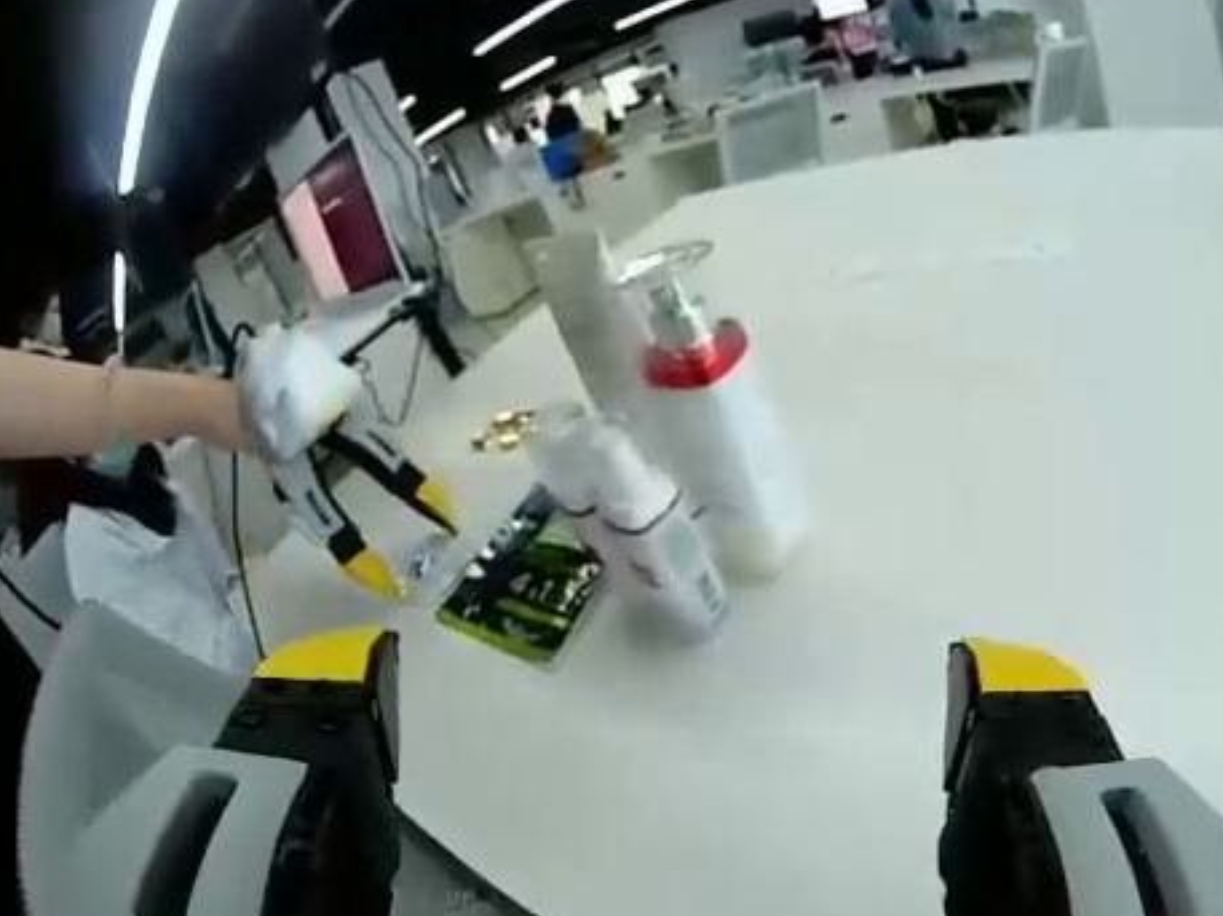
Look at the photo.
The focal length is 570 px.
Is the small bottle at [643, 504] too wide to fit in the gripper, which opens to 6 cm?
No.
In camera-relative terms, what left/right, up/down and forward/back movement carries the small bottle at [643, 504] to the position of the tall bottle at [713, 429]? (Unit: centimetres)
right: 2.8 / up: 2.9 / forward: 1.1
